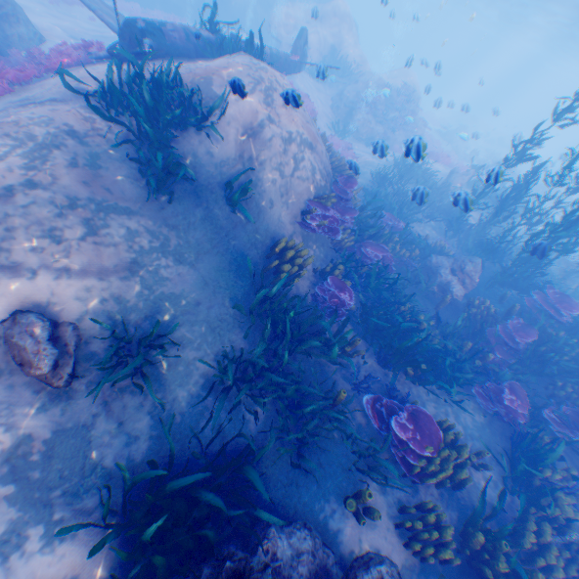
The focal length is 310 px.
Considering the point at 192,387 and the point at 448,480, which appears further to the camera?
the point at 448,480

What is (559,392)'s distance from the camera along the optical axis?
8648 mm

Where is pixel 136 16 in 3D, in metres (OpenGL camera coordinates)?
(-9.22, 16.46, -18.55)

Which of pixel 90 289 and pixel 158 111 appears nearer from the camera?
pixel 90 289

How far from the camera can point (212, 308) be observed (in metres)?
6.50

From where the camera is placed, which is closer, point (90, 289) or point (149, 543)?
point (149, 543)

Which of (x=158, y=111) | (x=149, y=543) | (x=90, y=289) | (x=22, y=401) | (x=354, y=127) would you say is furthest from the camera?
(x=354, y=127)

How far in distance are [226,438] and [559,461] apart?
8329mm

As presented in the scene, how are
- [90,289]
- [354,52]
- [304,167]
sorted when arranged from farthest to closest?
[354,52] > [304,167] > [90,289]

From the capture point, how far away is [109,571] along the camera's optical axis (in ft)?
12.4

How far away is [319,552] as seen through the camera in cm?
454

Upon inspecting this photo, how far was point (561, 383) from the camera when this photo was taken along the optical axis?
9106 mm

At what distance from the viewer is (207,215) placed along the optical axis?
291 inches

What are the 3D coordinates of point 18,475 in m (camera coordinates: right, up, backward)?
(-3.56, -2.44, -4.00)

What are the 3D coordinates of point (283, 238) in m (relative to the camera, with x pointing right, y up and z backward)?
(-0.16, 1.26, -7.63)

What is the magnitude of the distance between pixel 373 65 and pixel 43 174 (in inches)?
3107

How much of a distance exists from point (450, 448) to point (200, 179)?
26.2ft

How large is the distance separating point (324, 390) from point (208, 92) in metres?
7.62

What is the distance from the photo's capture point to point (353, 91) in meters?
21.9

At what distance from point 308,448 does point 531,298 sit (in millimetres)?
9631

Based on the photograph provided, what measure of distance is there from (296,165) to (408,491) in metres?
7.96

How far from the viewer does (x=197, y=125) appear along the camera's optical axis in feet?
23.3

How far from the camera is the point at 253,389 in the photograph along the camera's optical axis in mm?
6156
